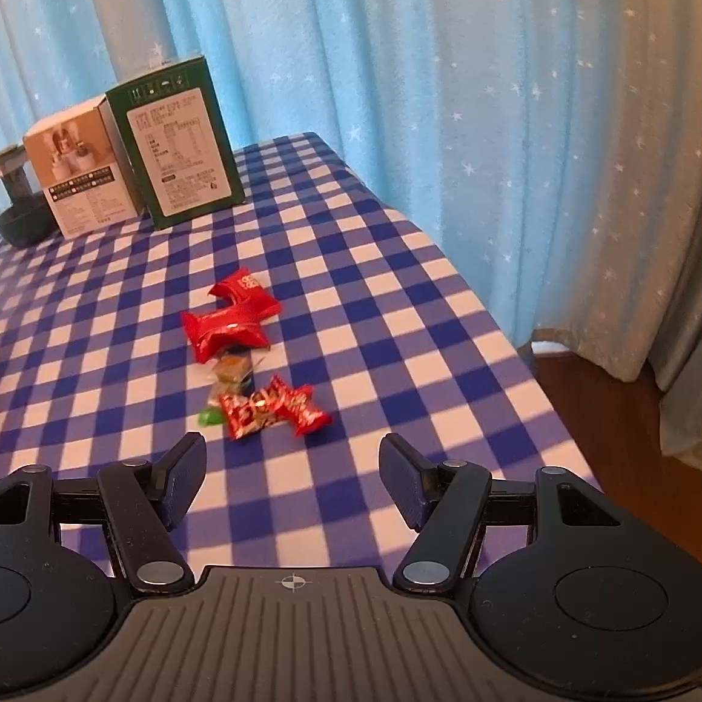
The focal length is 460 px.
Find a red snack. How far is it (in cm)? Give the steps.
Location: (238, 288)
Edges: (224, 279), (281, 308)
Span in pixels = √((281 - 224)² + (308 - 279)²) = 64 px
Physical span ≈ 5.8 cm
Distance from the camera = focal length × physical span / span in pixels = 460 × 5.8 / 64 = 41.7 cm
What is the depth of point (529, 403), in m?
0.277
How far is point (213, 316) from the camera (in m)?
0.363
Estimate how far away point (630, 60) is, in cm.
61.0
